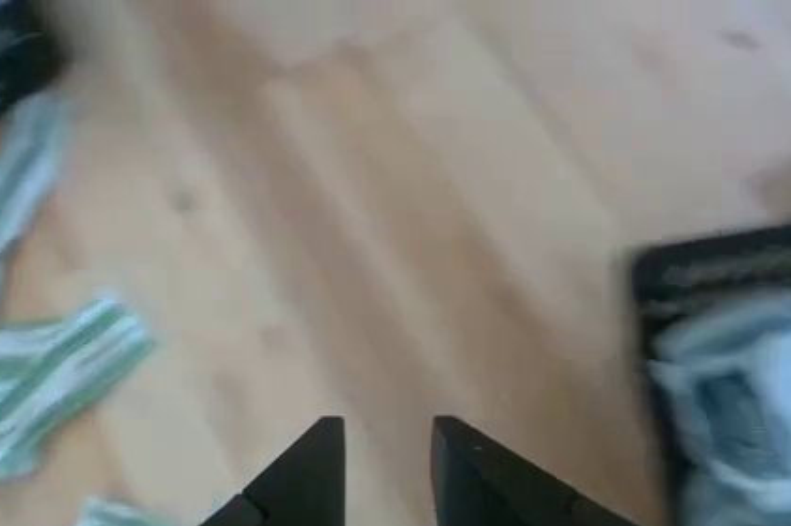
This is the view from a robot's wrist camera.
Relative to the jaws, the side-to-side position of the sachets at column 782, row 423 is 113mm to the right.
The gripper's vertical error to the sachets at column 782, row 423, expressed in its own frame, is 22mm down.
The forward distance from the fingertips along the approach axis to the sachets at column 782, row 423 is 52mm.
